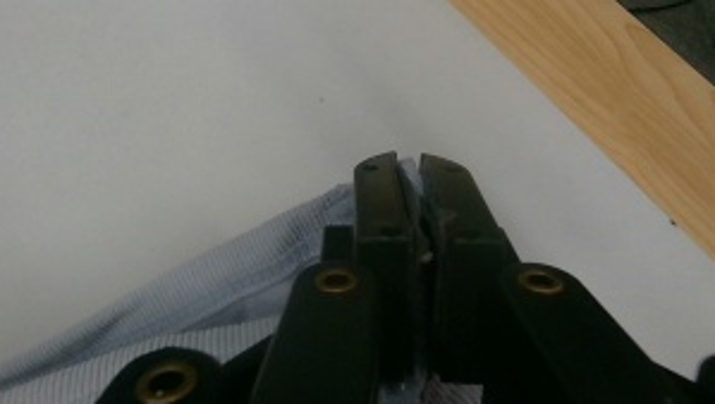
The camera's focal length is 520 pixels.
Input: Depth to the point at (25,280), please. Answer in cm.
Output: The depth is 18 cm.
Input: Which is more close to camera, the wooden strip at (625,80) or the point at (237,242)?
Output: That's the point at (237,242).
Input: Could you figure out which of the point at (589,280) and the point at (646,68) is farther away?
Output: The farther one is the point at (646,68).
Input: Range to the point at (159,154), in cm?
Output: Looks like 20 cm.
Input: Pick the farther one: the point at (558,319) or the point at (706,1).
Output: Probably the point at (706,1).
